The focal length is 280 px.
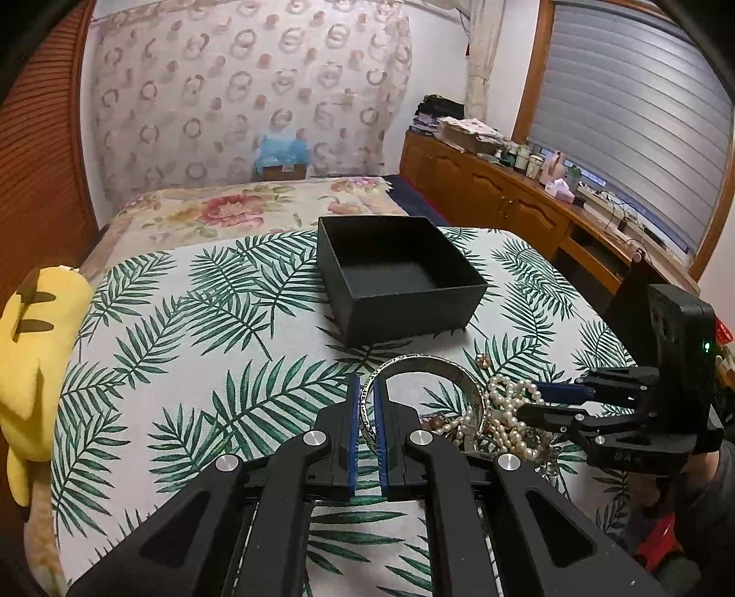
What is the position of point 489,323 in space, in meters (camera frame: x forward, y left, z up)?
(0.287, -0.133, -0.012)

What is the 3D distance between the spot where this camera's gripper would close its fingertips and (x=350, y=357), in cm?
10.0

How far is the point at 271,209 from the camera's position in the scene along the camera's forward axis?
3.362 ft

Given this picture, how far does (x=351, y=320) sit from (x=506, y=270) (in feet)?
0.93

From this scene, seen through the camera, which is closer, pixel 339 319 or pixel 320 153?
pixel 339 319

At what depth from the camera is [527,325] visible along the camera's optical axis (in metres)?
0.30

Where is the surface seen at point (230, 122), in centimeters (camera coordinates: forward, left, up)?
(142.1, 91.9, 127.9)

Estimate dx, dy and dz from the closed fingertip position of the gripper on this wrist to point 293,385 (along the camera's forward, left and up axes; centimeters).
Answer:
(7.2, 5.5, -2.0)

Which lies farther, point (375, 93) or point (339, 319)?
point (375, 93)

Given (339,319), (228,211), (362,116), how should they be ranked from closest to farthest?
1. (339,319)
2. (228,211)
3. (362,116)

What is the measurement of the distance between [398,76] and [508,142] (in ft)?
3.12

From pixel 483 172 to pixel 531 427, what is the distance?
5.445ft

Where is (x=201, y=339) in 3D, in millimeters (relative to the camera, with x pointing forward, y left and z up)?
(215, 144, -23)

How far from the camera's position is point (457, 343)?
25.9cm

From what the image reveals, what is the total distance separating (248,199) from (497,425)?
1209 millimetres

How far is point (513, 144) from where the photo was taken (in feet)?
4.84

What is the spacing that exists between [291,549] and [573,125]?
2.11 m

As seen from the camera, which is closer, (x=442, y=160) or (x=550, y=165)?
(x=550, y=165)

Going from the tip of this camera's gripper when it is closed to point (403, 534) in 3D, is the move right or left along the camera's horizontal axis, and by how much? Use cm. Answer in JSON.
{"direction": "right", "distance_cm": 2.3}

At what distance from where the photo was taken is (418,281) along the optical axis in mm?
317

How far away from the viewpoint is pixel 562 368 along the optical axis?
25.3cm

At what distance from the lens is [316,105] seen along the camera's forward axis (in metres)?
1.58

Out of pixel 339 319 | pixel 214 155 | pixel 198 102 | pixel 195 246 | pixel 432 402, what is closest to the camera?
pixel 432 402

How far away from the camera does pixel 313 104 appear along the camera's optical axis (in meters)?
1.56

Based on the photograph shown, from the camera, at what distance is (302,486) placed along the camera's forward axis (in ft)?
0.20

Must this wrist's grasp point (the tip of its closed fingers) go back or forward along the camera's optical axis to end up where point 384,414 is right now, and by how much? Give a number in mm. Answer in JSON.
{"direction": "back", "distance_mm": 38}

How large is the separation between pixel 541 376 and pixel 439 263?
164mm
